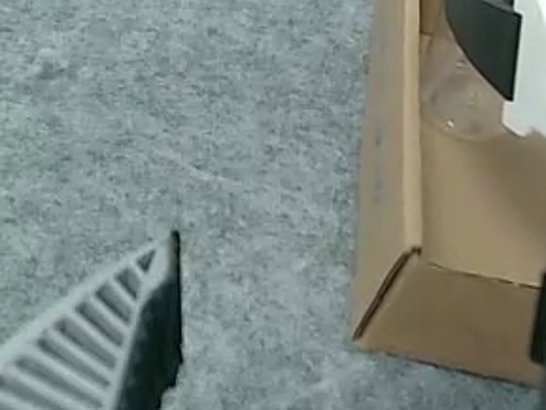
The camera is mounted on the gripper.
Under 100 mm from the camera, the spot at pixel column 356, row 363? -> Nope.
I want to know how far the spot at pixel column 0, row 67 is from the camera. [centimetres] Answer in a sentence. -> From where the picture was taken, the spot at pixel column 0, row 67 is about 27.5 cm away.
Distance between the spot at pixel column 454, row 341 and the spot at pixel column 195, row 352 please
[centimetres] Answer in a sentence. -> The distance separating the spot at pixel column 454, row 341 and the spot at pixel column 195, row 352 is roughly 6.8 cm.
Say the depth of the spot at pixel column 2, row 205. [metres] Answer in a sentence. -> The spot at pixel column 2, row 205 has a depth from the camera of 0.240 m.
